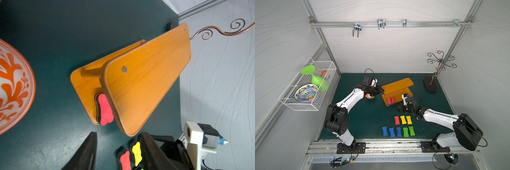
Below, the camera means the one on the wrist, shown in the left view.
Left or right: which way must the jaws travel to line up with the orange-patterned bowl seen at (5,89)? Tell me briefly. Left, as far as I can tell.
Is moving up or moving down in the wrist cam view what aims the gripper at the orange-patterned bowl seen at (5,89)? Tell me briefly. Up, in the camera frame.
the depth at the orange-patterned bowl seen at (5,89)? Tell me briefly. Depth: 0.138 m.
